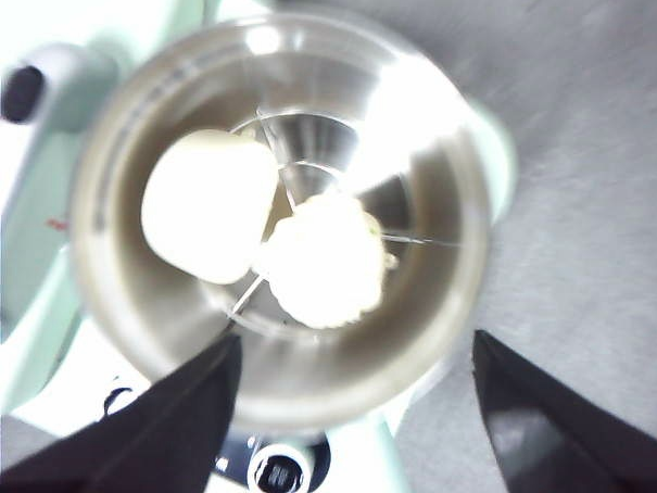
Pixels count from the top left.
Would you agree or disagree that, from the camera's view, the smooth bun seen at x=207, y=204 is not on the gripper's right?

Agree.

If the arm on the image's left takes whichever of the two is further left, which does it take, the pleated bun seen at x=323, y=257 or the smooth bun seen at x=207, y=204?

The smooth bun.

